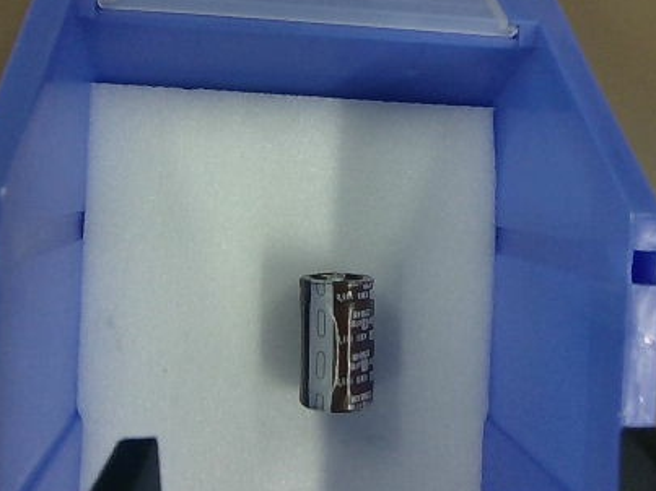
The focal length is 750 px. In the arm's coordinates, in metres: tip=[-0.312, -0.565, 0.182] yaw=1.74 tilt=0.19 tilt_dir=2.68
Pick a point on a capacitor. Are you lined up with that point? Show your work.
Capacitor: at (336, 301)
Where the gripper would land: (319, 340)
Offset right in the picture ~ 0.007 m
Offset up in the picture ~ 0.015 m
Picture right, in the arm's axes = (cos(yaw), sin(yaw)) = (cos(1.74), sin(1.74)) = (-0.168, 0.986)
Picture up, in the arm's axes = (-sin(yaw), cos(yaw)) = (-0.986, -0.168)
Move = offset right * picture right + offset up * picture up = 0.007 * (-0.168, 0.986) + 0.015 * (-0.986, -0.168) = (-0.016, 0.004) m
Goal = tip + move = (-0.312, -0.565) + (-0.016, 0.004) = (-0.328, -0.561) m
Distance to move = sqrt((-0.016)**2 + 0.004**2) = 0.016 m
Lined up (within 0.02 m)? 0.016 < 0.02, so yes
